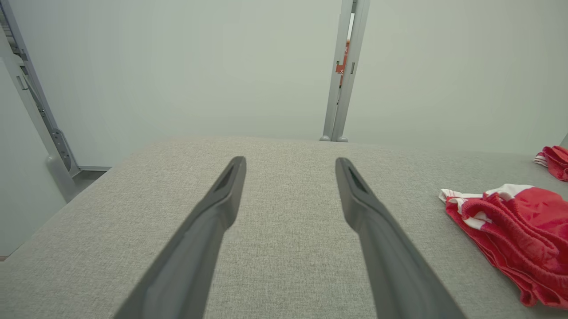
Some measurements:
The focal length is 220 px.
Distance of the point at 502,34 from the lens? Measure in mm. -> Approx. 631 millimeters.
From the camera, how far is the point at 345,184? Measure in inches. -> Approx. 3.5 inches.
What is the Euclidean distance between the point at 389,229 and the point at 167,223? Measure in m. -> Approx. 0.257 meters.
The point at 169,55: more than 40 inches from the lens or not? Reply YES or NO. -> NO.
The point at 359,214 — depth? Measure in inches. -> Approx. 3.1 inches.
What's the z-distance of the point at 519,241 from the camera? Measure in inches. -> Approx. 7.9 inches.
